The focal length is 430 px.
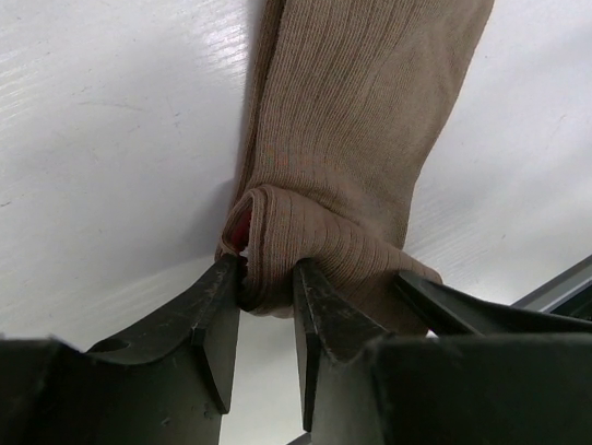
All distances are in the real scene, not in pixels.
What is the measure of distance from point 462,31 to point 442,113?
0.030m

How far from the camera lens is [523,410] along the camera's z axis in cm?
3.1

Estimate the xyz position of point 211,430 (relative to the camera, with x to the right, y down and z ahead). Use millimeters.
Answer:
(-19, 47, 97)

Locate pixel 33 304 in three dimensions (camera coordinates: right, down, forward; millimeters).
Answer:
(-84, 26, 133)

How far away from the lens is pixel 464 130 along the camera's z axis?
0.598ft

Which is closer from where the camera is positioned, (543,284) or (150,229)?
(150,229)

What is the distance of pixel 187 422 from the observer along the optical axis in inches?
2.89

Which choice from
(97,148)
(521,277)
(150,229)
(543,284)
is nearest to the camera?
(97,148)

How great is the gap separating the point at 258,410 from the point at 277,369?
0.031 m

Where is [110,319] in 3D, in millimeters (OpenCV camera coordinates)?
(-66, 35, 151)

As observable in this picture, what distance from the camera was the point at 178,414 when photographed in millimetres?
68

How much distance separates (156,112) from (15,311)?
0.078m

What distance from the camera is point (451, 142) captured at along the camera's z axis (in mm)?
183

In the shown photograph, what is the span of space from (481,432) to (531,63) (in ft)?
0.622

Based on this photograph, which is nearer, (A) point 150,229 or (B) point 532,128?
(A) point 150,229

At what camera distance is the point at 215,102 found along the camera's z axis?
0.412ft

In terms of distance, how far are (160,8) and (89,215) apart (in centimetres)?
6.3

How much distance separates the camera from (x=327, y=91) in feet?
0.447

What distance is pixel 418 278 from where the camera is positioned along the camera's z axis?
0.155m

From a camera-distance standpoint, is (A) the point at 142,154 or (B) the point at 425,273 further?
(B) the point at 425,273

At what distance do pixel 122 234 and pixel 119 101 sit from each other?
0.142 ft

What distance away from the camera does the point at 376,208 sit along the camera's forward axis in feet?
0.561

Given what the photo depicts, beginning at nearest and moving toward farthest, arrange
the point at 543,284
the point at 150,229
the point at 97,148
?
the point at 97,148 → the point at 150,229 → the point at 543,284
